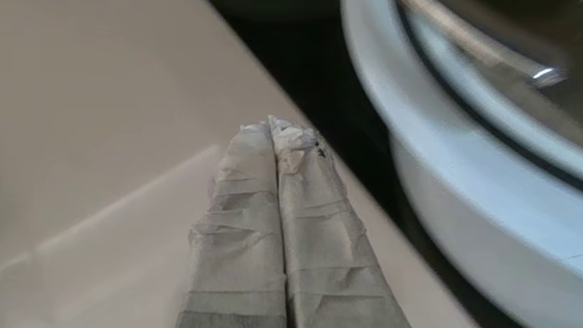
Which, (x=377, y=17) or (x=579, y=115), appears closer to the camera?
(x=377, y=17)

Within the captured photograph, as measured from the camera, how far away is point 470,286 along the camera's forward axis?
28.8 cm

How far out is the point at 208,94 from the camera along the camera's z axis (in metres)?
0.394

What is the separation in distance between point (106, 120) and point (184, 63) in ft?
0.250

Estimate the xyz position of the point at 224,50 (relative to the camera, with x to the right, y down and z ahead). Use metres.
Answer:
(-0.054, -0.089, 0.416)

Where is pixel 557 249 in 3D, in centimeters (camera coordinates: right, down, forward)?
(8.3, 2.7, 17.9)

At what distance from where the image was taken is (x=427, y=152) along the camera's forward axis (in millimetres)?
206

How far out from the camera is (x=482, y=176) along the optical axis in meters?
0.195

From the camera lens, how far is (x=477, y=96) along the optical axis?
0.688 feet

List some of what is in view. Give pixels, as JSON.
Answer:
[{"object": "pot", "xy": [528, 247]}]

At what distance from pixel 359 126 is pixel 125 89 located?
19.4cm

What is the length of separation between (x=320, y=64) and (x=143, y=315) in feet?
0.680

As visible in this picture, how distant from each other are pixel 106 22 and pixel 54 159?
0.151m

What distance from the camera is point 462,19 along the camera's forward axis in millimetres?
159

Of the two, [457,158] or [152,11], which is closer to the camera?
[457,158]

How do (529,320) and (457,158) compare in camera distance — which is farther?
(529,320)

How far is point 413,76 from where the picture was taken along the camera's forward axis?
22.0 centimetres

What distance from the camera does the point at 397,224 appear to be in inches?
12.13
